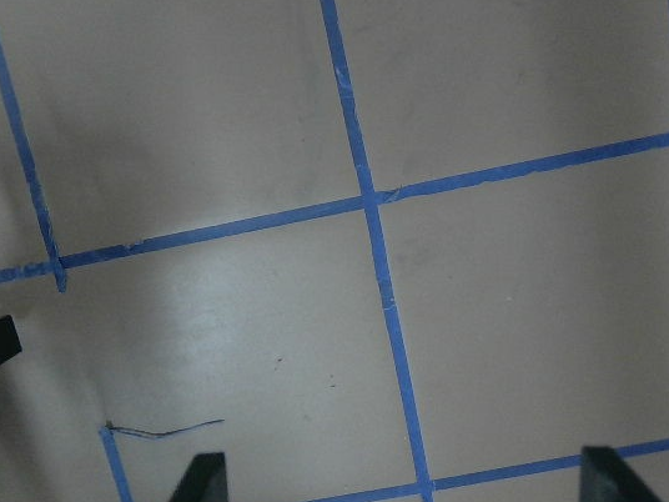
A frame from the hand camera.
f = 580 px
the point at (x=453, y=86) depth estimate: 41.3 cm
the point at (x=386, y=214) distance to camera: 43.4 cm
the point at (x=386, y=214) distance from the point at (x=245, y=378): 17.3 cm
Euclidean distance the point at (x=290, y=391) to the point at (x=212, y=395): 6.2 cm
